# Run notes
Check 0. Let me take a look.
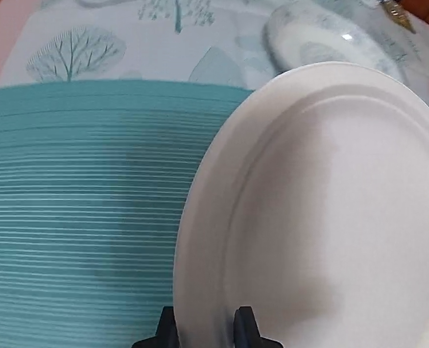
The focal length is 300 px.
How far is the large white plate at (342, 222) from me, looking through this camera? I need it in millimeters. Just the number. 136
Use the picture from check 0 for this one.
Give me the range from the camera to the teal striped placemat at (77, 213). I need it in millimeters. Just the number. 203
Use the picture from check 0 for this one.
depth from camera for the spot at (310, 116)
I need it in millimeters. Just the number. 134
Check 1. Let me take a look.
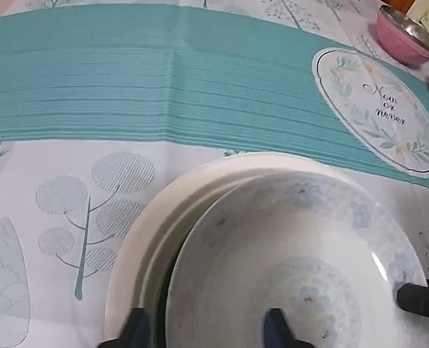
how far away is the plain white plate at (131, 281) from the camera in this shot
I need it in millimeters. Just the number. 147
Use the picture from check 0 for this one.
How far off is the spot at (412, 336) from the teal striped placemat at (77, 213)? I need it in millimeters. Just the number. 244
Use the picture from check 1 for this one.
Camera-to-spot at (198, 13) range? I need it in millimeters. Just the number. 341
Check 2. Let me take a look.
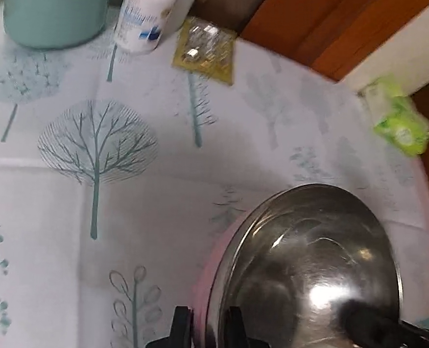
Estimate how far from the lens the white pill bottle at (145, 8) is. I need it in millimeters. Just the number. 255
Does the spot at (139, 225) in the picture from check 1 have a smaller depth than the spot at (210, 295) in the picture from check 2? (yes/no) No.
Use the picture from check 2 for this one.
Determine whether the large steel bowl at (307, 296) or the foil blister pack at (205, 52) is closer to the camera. large steel bowl
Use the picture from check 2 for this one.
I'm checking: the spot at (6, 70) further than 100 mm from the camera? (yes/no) Yes.
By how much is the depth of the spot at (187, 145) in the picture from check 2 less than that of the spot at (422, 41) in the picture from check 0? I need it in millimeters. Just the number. 198
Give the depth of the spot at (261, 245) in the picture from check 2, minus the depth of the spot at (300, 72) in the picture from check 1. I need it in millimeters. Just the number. -156
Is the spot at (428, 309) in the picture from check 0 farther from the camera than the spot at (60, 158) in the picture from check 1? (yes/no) No.
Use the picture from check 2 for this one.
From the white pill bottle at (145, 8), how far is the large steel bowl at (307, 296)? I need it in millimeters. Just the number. 278
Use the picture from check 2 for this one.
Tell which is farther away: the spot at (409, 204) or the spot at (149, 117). spot at (409, 204)
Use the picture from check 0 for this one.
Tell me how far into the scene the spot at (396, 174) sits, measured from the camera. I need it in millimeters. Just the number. 149
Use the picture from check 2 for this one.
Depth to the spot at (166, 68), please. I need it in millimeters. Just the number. 309
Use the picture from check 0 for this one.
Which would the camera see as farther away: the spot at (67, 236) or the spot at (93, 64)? spot at (93, 64)
